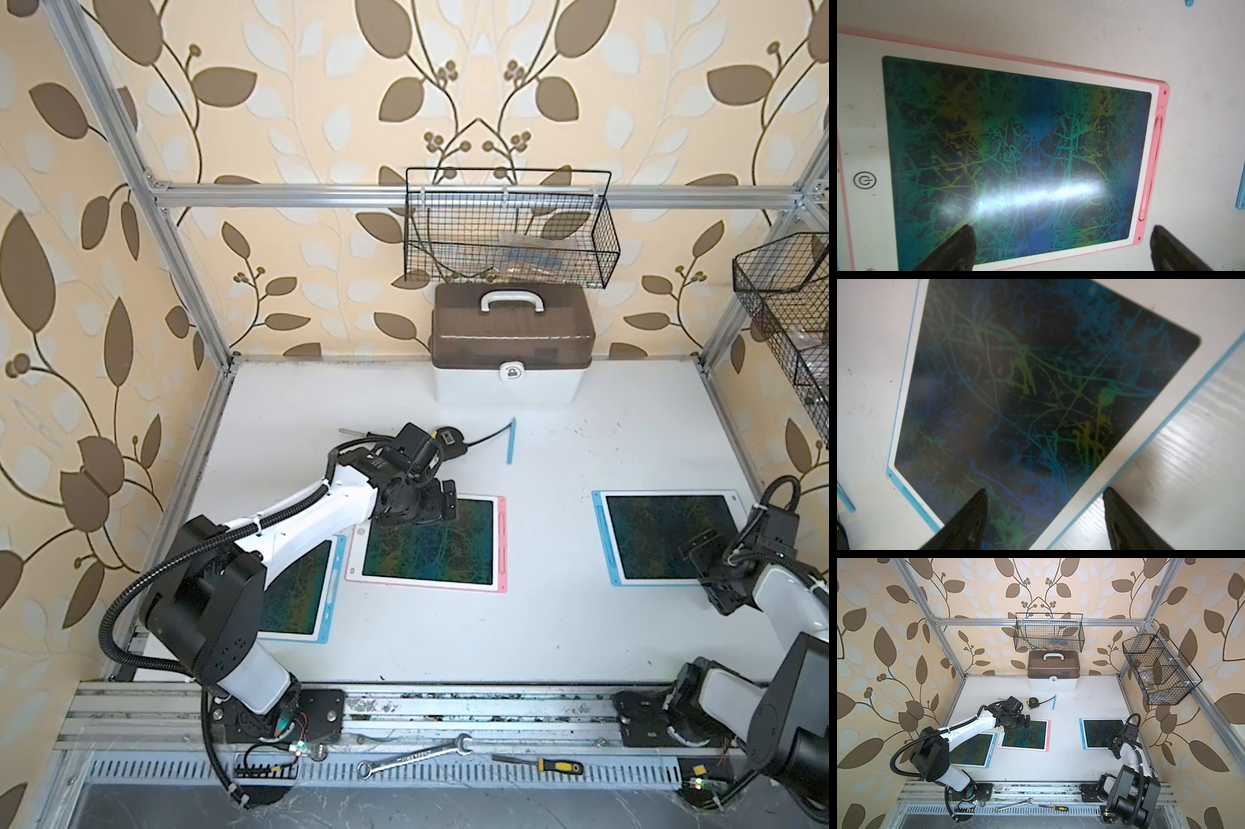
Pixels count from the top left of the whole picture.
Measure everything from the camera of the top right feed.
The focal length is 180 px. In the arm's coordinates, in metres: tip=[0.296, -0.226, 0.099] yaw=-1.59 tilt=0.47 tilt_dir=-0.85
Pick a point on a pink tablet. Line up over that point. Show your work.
Pink tablet: pixel (1012, 155)
Going straight down, the gripper lands at: (1033, 176)
Error right in the image ≈ -0.017 m
Error up in the image ≈ 0.021 m
Image right, in the arm's axes = (cos(yaw), sin(yaw)) = (cos(-1.59), sin(-1.59)) = (-0.019, -1.000)
Image up, in the arm's axes = (-sin(yaw), cos(yaw)) = (1.000, -0.019)
Move = error right · image right + error up · image up = -0.017 · (-0.019, -1.000) + 0.021 · (1.000, -0.019) = (0.021, 0.017) m
Goal = tip + move = (0.296, -0.226) + (0.021, 0.017) = (0.317, -0.209) m
Distance to move = √(0.021² + 0.017²) = 0.027 m
Already lined up (within 0.02 m)? 0.027 ≥ 0.02, so no
